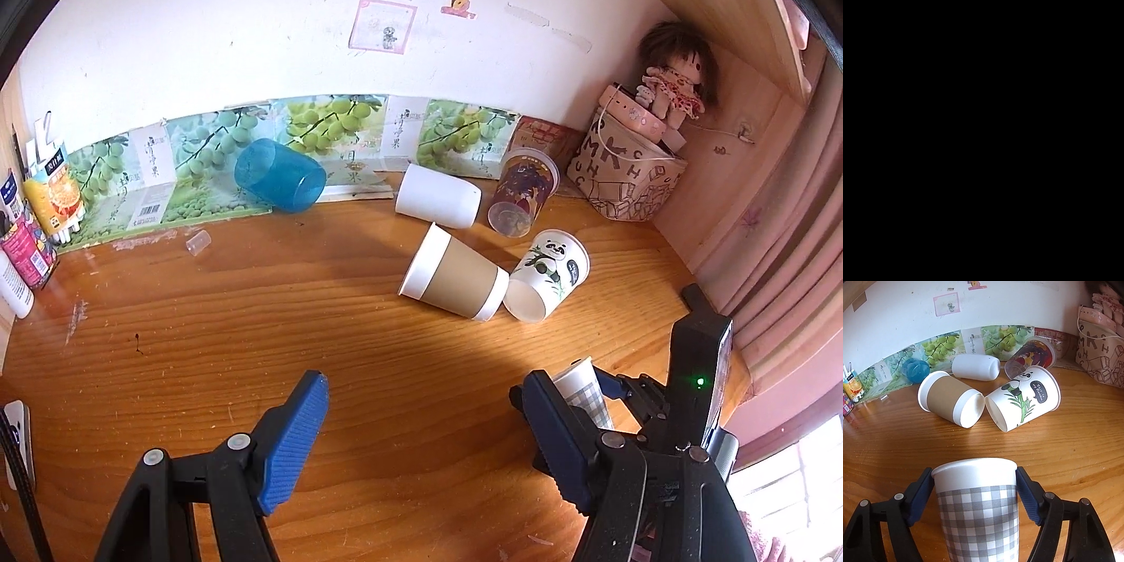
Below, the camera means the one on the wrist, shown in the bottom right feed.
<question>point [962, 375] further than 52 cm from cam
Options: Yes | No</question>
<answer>No</answer>
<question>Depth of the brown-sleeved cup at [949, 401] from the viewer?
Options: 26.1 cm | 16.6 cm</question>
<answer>16.6 cm</answer>
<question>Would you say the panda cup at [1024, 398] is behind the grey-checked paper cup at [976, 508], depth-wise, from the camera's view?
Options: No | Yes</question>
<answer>Yes</answer>
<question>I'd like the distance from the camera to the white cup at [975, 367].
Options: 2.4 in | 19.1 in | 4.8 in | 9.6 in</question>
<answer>9.6 in</answer>
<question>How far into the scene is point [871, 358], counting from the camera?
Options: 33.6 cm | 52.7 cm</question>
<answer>33.6 cm</answer>
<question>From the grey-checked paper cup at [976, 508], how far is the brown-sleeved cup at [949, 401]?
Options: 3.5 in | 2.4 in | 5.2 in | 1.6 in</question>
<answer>5.2 in</answer>
